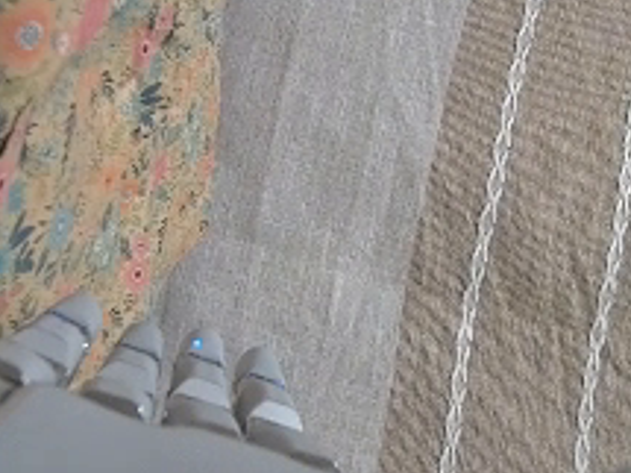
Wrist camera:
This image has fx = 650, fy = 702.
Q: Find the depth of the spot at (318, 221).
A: Looks like 0.515 m.
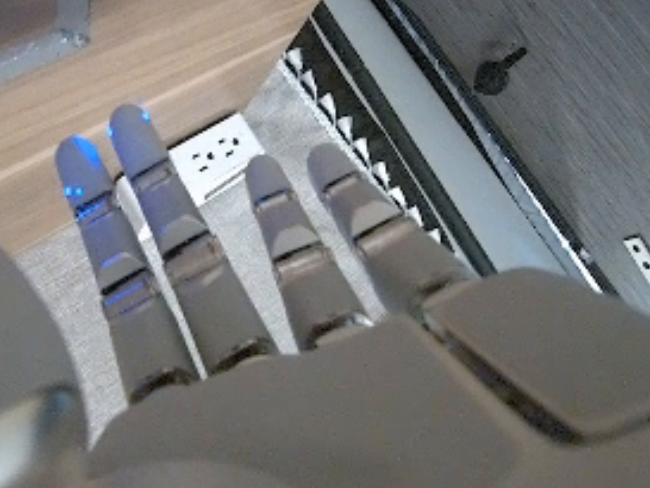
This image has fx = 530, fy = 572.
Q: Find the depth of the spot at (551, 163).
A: Looks like 1.614 m.
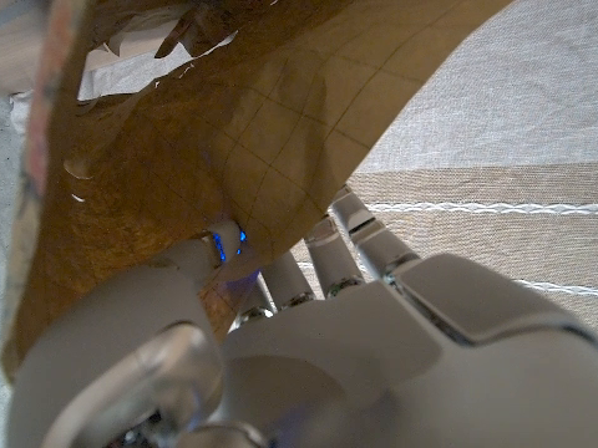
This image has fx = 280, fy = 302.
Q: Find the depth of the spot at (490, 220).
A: Looks like 0.431 m.
